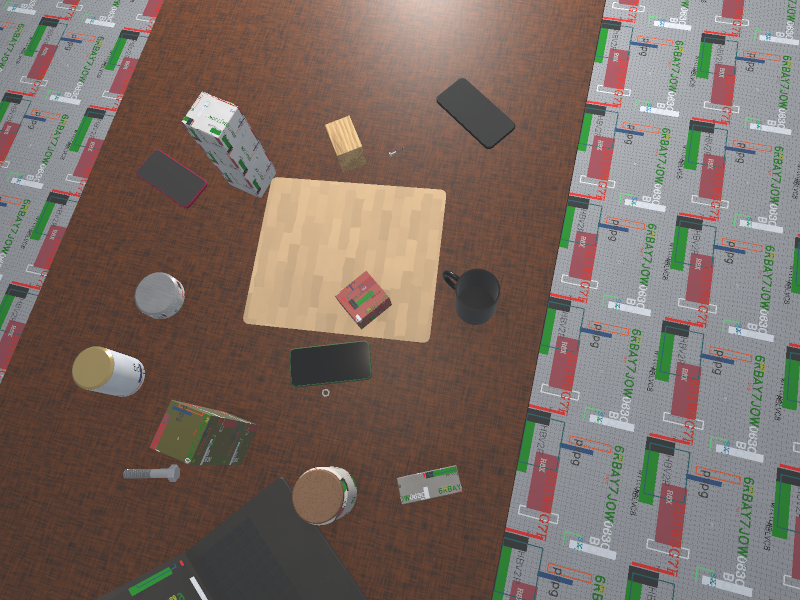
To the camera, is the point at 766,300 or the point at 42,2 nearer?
the point at 766,300

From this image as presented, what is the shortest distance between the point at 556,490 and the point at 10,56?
8.451 feet

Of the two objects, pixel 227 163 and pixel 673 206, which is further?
pixel 673 206

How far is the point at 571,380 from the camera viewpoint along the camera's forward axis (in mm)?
1738

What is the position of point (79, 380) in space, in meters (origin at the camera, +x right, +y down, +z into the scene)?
(-0.536, 0.135, 0.959)

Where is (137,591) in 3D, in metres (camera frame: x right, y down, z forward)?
(-0.391, 0.434, 0.854)

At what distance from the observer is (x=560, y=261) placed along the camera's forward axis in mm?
1844

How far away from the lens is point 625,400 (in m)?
1.71

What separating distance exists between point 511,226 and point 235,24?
0.77 meters

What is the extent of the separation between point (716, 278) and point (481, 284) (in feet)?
3.69

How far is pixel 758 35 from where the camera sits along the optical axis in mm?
2010

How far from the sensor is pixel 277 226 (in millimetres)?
1127

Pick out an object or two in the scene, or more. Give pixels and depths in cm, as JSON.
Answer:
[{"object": "phone", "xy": [475, 113], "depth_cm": 115.0}, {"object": "mug", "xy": [474, 294], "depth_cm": 105.1}]

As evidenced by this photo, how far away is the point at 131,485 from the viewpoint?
101.3 cm

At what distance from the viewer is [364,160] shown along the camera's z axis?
44.70 inches

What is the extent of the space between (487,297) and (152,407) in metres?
0.65

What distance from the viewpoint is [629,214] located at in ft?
6.13

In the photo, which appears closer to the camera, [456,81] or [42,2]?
[456,81]
